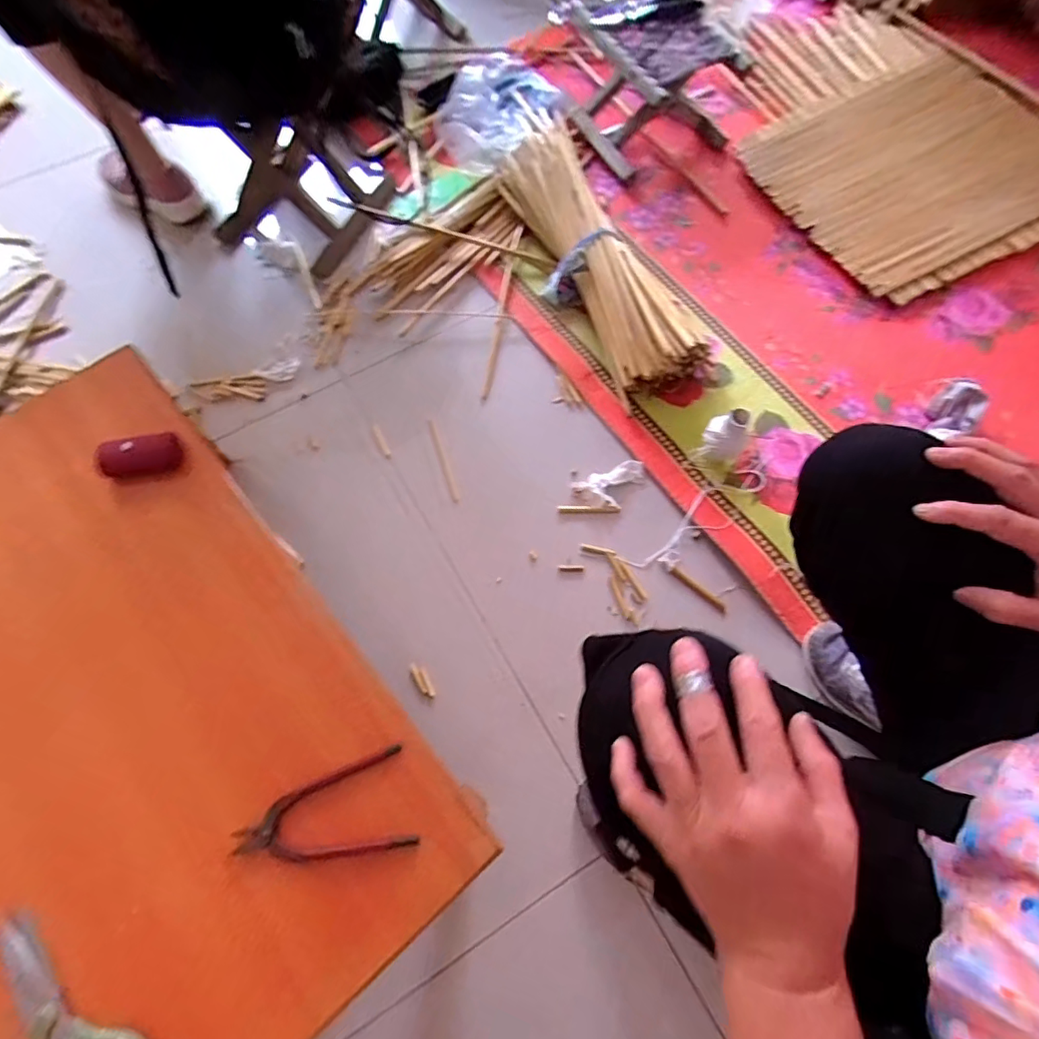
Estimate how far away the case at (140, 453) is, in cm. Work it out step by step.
Endpoints: (95, 463), (185, 450)
Actual size ≈ 9.8 cm
Size in pixels = √((185 − 95)² + (463 − 450)²) = 91 px
Focal length ≈ 520 px
Distance from the camera = focal length × actual size / size in pixels = 520 × 9.8 / 91 = 56.0 cm
